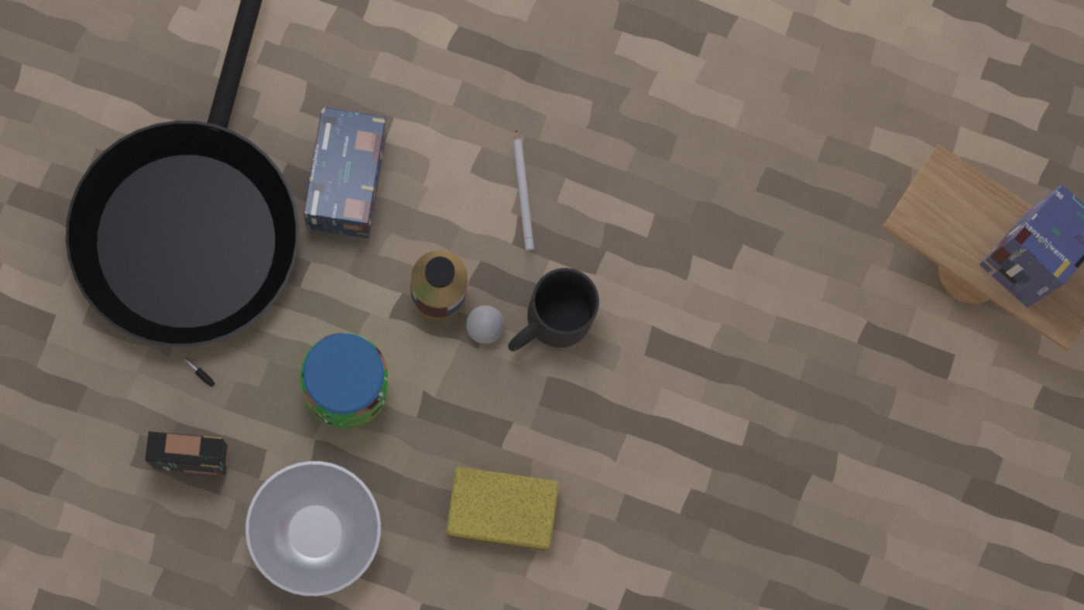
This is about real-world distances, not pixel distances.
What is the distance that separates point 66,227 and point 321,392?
1.072ft

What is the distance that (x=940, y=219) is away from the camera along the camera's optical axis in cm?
226.8

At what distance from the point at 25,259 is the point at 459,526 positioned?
536mm

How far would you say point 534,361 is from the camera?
2348 mm

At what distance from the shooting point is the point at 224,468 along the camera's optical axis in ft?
7.49

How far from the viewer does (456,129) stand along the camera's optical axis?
7.832 ft

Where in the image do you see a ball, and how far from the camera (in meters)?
(485, 324), 2.311 meters

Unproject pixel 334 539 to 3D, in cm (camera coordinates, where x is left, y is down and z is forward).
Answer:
(21.5, 24.3, 229.8)

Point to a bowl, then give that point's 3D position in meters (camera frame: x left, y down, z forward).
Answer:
[313, 528], at (0.236, 0.231, 2.298)

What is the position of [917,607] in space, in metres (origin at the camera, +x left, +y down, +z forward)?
(-0.393, 0.316, 2.327)

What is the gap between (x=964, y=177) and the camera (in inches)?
89.68

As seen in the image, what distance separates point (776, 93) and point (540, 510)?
526 mm

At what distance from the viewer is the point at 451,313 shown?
7.655ft

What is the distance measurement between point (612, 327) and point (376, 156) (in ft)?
1.01

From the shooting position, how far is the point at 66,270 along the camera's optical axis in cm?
233.4

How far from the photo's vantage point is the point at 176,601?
2281 mm
